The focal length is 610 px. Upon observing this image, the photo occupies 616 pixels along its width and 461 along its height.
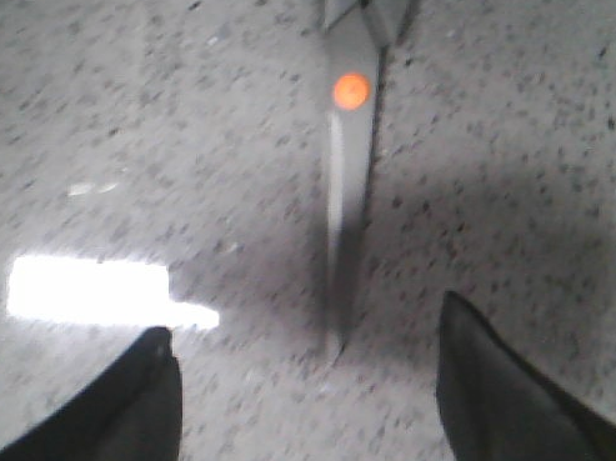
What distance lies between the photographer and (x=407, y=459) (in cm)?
19.6

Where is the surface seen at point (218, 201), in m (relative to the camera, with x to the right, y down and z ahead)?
(-0.027, -0.009, 0.187)

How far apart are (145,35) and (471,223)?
11.4cm

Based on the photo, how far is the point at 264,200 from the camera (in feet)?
0.614

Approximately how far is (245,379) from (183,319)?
0.027 meters

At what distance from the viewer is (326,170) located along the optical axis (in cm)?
18.6

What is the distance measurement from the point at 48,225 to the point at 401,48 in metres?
0.120

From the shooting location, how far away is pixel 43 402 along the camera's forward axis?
193mm

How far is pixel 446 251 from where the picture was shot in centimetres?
18.9

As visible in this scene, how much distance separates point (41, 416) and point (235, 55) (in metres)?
0.126

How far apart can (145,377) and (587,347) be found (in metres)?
0.148

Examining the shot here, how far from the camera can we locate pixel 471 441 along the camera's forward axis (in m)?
0.102

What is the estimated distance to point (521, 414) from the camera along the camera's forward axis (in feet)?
0.271

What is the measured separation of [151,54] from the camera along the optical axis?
0.183 m

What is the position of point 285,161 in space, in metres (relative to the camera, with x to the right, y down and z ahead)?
(-0.007, -0.021, 0.186)

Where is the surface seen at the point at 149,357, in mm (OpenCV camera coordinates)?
(-25, 20, 99)

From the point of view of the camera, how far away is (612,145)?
0.186 m

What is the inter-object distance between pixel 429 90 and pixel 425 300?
0.210 ft
